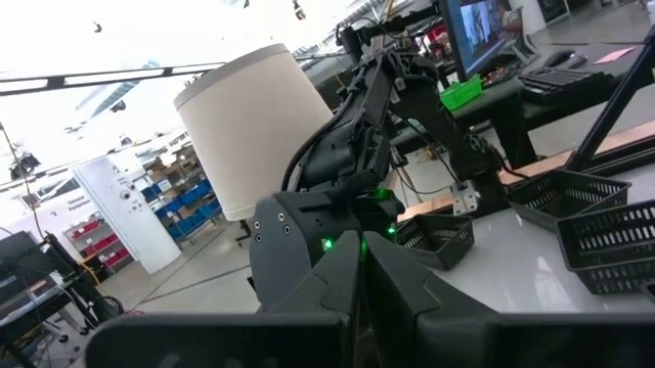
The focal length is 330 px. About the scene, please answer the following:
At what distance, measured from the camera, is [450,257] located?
0.58m

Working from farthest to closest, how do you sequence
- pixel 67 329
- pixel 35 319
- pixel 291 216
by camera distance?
pixel 67 329, pixel 35 319, pixel 291 216

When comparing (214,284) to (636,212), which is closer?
(636,212)

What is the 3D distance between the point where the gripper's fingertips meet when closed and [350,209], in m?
0.14

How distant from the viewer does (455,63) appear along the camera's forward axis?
2.881ft

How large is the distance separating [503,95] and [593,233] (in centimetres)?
60.9

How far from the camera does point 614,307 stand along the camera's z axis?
37.0 cm

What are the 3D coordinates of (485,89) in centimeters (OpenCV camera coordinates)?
(50.9, -32.0, 108.0)

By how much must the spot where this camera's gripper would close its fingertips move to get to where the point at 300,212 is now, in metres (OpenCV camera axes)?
(-0.029, -0.003, 0.104)

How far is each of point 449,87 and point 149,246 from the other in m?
4.93

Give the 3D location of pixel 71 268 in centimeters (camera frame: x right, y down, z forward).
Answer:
(-204.4, 64.3, 258.4)

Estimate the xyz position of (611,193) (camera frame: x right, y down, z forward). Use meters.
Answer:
(0.418, 0.010, 0.487)

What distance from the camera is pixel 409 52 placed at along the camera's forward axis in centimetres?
44.3

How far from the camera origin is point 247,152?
461 mm

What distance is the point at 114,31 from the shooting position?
131.27 inches

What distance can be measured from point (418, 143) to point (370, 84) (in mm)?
802

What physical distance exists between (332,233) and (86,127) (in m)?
5.07

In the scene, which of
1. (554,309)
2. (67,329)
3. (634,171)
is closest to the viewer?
(554,309)

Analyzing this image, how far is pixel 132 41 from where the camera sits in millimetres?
3494

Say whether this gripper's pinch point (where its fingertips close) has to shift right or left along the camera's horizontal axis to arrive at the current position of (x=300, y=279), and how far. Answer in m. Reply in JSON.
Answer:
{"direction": "left", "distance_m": 0.028}

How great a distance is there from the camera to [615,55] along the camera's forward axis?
3.123 feet

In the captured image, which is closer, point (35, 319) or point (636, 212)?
point (636, 212)

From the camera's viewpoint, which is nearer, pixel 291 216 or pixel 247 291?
pixel 291 216

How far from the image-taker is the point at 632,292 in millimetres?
374

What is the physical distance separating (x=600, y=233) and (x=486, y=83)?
2.729ft

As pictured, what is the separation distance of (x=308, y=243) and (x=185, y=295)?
163.97 inches

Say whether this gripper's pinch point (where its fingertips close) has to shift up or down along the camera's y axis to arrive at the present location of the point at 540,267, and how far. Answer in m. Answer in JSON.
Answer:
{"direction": "down", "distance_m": 0.098}
